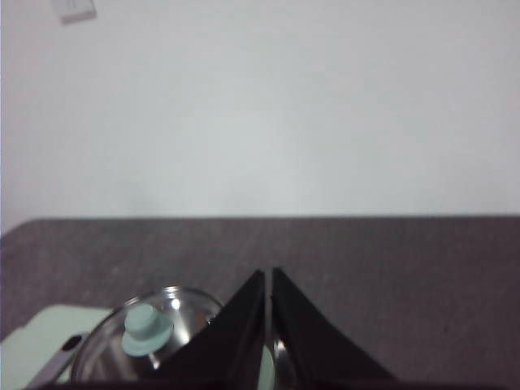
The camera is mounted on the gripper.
Is the mint-green knob at pixel (x=149, y=328) small enough across to fit a 8 centimeters opening? Reply YES or NO.
=> YES
So how far away from us is the mint-green knob at pixel (x=149, y=328) in this picture?
=> ~33.8 centimeters
